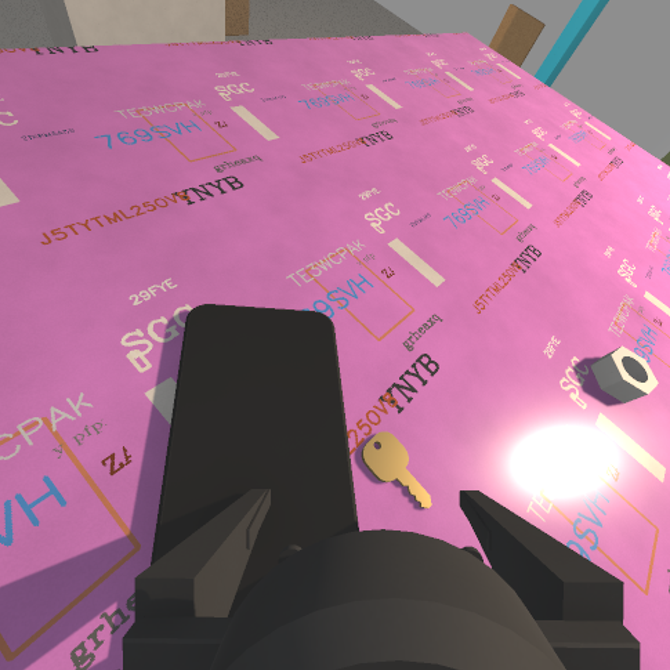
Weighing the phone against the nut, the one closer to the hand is the phone.
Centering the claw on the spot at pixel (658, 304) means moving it 0.29 m right and 0.09 m up.
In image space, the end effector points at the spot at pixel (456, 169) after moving up.
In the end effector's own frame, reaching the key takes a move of 0.01 m right, 0.00 m up and 0.03 m forward.
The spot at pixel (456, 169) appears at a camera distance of 0.35 m.
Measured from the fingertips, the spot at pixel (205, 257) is 0.16 m away.
